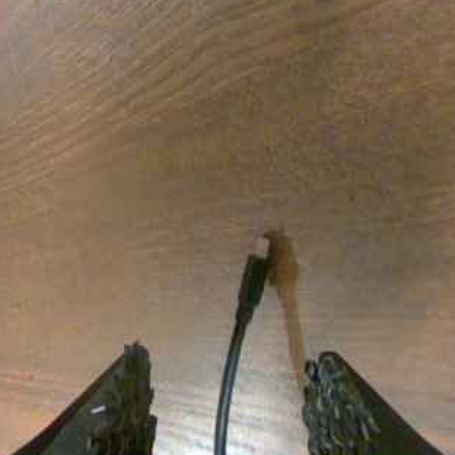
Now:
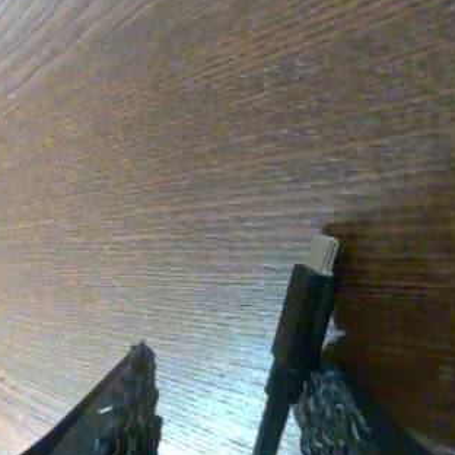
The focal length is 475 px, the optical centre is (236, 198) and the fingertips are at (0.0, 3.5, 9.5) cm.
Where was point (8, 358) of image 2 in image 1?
[37, 357]
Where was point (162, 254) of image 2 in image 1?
[169, 259]
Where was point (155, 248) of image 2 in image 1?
[160, 258]
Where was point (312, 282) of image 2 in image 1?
[256, 262]
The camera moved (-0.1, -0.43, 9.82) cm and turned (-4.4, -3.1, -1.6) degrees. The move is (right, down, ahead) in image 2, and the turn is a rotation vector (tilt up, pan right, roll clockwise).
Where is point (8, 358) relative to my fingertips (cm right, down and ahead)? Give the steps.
In image 1: (37, 357)
Lens distortion: small
With the camera's turn undone = (37, 357) rotated by (4.4, 3.1, 1.6) degrees = (67, 310)
Disparity in x = 67 − 8 = 59 px
Pixels from centre = 67 − 236 = -169 px
Depth = (focal length × move right − pixels from centre × move ahead) ÷ disparity = (475 × (-0.1) − (-169) × 9.82) ÷ 59 = (-47.5 − (-1659.58)) ÷ 59 = 1612.08 ÷ 59 = 27.3 cm
Right of the camera ≈ -13.3 cm
Down from the camera ≈ 9.3 cm
From the fingertips = (right, down, depth) − fingertips = (-13.3, 9.3, 27.3) − (0.0, 3.5, 9.5) = (-13.3, 5.8, 17.8) cm
Is that point where the fingertips would close? no
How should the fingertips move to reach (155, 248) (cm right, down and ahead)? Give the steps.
In image 1: (160, 258)
Lens distortion: small
With the camera's turn undone = (160, 258) rotated by (4.4, 3.1, 1.6) degrees = (185, 219)
Disparity in x = 185 − 155 = 30 px
Pixels from centre = 185 − 236 = -51 px
Depth = (focal length × move right − pixels from centre × move ahead) ÷ disparity = (475 × (-0.1) − (-51) × 9.82) ÷ 30 = (-47.5 − (-500.82)) ÷ 30 = 453.32 ÷ 30 = 15.1 cm
Right of the camera = (x − centre x) × depth ÷ focal length = (155 − 236) × 15.1 ÷ 475 = -2.6 cm
Down from the camera = (y − centre y) × depth ÷ focal length = (248 − 198) × 15.1 ÷ 475 = 1.6 cm
From the fingertips = (right, down, depth) − fingertips = (-2.6, 1.6, 15.1) − (0.0, 3.5, 9.5) = (-2.6, -1.9, 5.6) cm
Is that point where the fingertips would close? no
